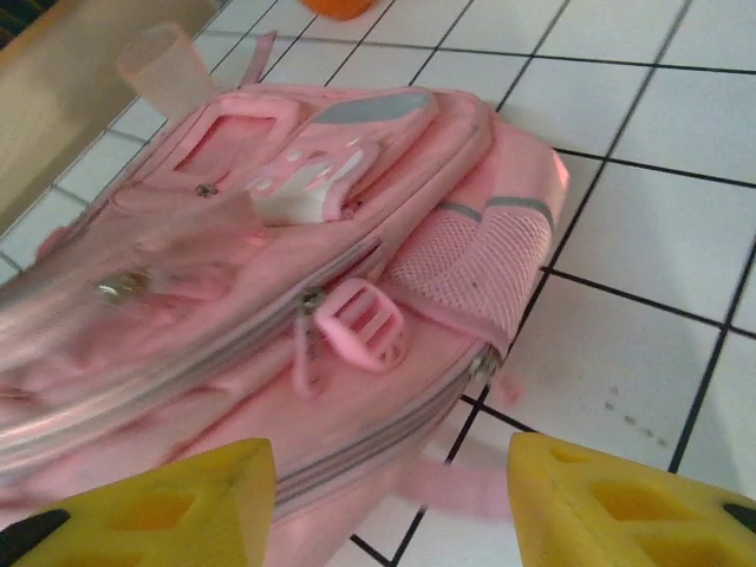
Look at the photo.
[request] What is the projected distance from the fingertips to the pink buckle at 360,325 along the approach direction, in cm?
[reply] 9.5 centimetres
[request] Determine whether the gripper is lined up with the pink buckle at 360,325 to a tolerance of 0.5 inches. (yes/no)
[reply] No
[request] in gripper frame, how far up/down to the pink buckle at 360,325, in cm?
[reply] 2.6 centimetres down
